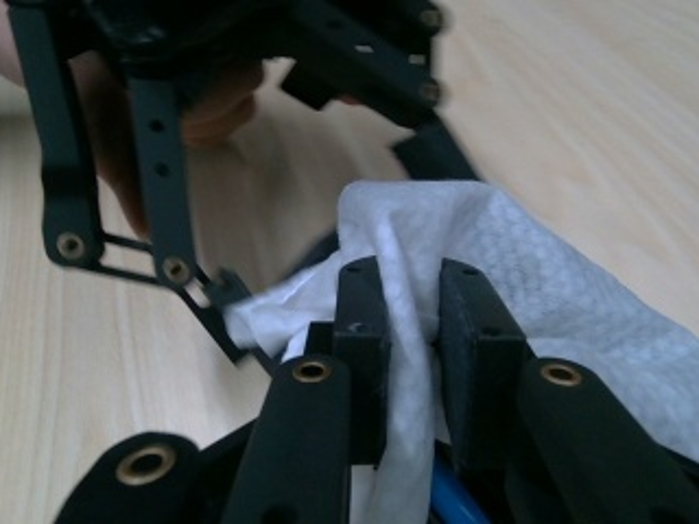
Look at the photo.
> Need depth of the wipe at (553, 293) from the camera. Reply in plain English.
Roughly 9.9 centimetres.
> Tell me which of the surface at (427, 396) and the surface at (25, 442) sits nearer to the lens. Reply in plain English.
Going with the surface at (427, 396).
> How far away from the viewer does the surface at (197, 36) sit? Reply in plain English.
Depth: 11.0 centimetres.
> Between the surface at (241, 346) and the surface at (632, 22), which is further from where the shot was taken? Reply in plain English.
I'd go with the surface at (632, 22).
> depth from camera for the surface at (1, 306)
Reply in plain English.
I'd say 17.3 centimetres.
> From the camera, how far is the surface at (457, 171)? Reply in plain English.
14.0 centimetres, roughly.
> Please determine how far apart the surface at (1, 306) and the wipe at (553, 293) are. Reply in plain English.
~18.5 centimetres
